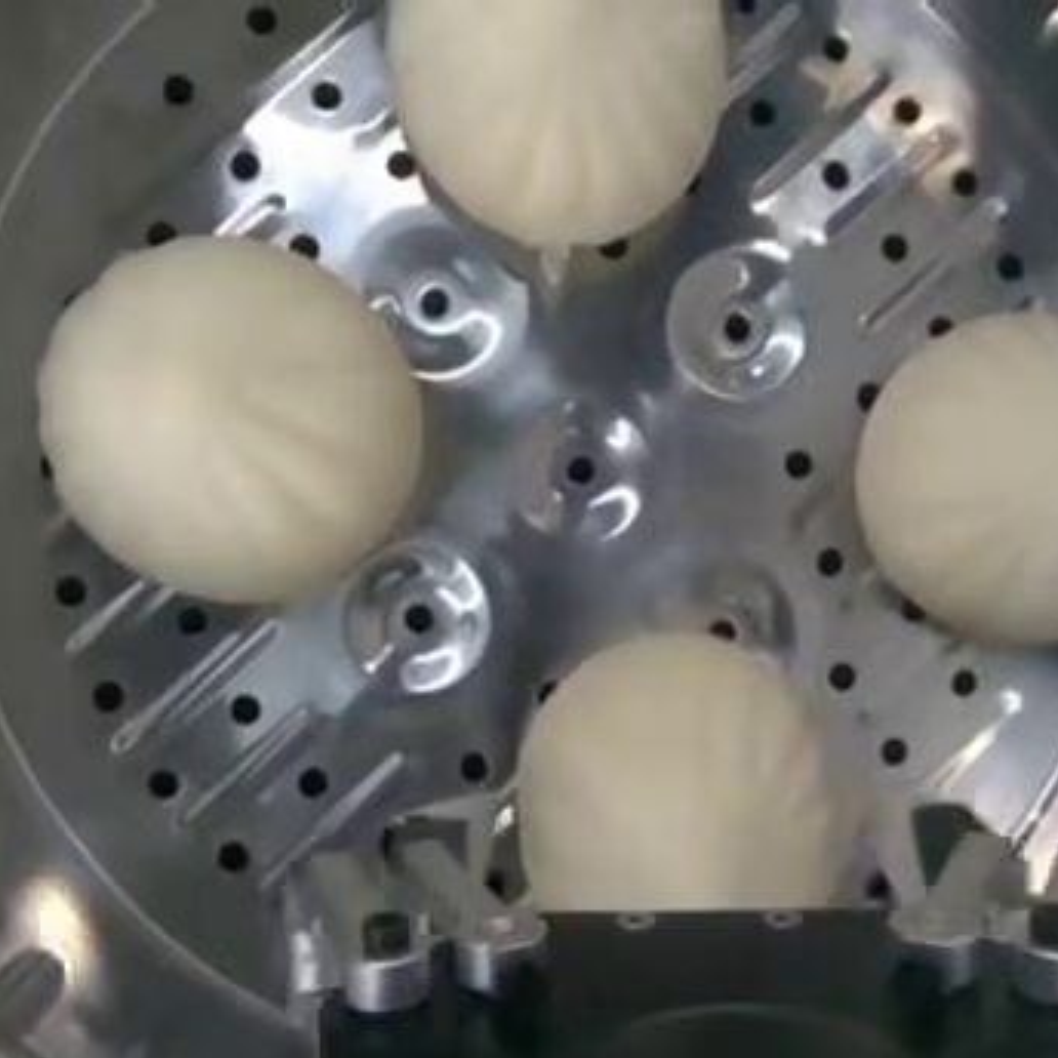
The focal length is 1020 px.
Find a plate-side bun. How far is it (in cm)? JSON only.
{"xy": [678, 785], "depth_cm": 21.3}
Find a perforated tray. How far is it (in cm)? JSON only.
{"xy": [573, 478], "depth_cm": 23.5}
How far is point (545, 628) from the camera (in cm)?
23.5
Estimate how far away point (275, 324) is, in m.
0.194
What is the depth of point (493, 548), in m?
0.234
